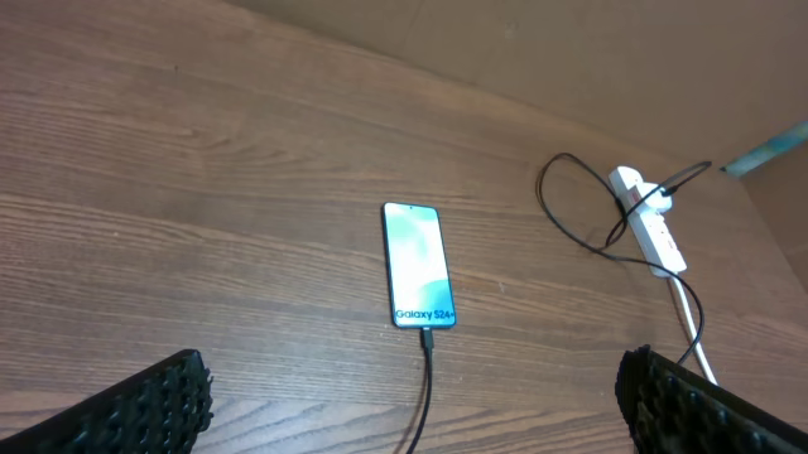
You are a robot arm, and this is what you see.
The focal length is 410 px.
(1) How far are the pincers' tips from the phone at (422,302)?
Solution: Around 14.4 in
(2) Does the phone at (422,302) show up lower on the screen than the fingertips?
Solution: No
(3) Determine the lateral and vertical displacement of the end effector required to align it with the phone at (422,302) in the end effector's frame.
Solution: Right: 0.8 in, down: 8.0 in
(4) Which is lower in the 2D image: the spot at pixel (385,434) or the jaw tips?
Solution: The spot at pixel (385,434)
